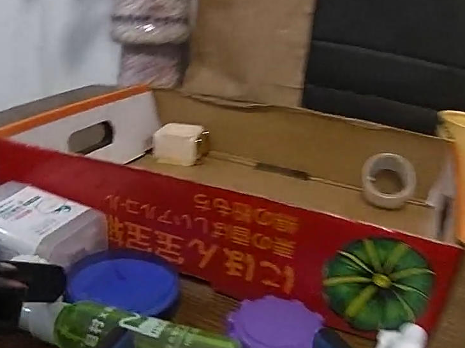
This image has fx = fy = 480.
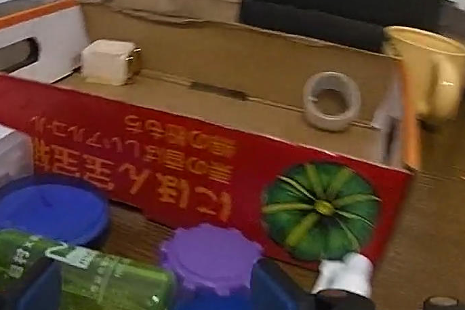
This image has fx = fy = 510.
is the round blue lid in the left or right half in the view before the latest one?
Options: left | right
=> left
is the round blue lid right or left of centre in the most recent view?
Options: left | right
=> left
